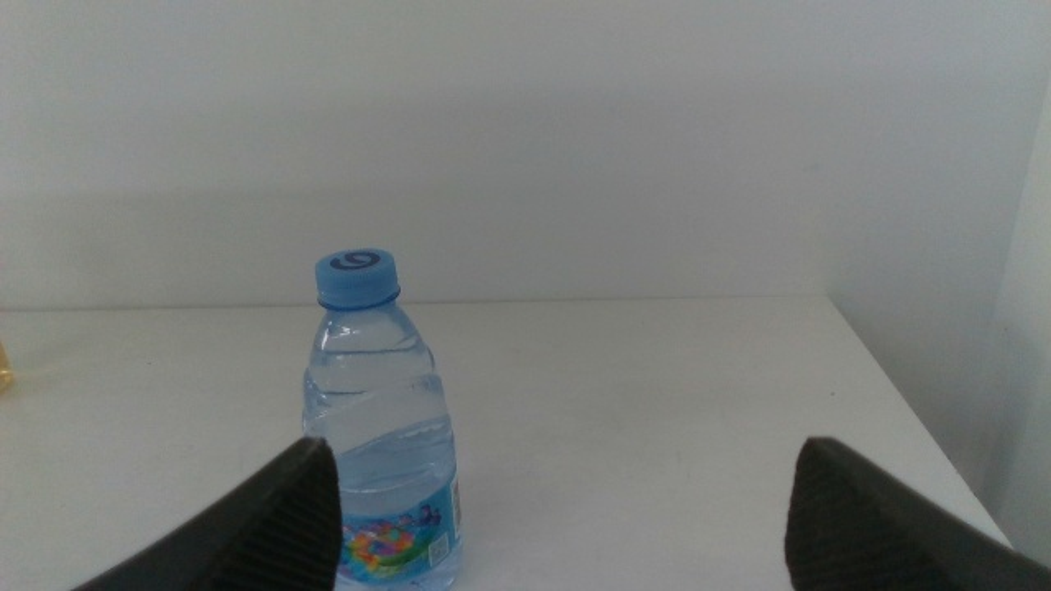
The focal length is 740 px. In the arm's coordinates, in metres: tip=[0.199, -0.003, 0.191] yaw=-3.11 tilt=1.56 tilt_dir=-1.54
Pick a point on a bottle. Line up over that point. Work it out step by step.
Bottle: pixel (373, 394)
Going straight down, the gripper lands: below the picture
Error right in the picture: about -0.073 m
Error up in the picture: about 0.172 m
Picture right, in the arm's axes = (cos(yaw), sin(yaw)) = (cos(-3.11), sin(-3.11)) = (-1.000, -0.032)
Picture up, in the arm's axes = (-sin(yaw), cos(yaw)) = (0.032, -1.000)
Move = error right * picture right + error up * picture up = -0.073 * (-1.000, -0.032) + 0.172 * (0.032, -1.000) = (0.079, -0.170) m
Target = tip + move = (0.199, -0.003) + (0.079, -0.170) = (0.278, -0.173) m
Distance to move = sqrt(0.079^2 + (-0.170)^2) = 0.187 m
Lined up before moving (within 0.02 m)? 0.187 >= 0.02, so no
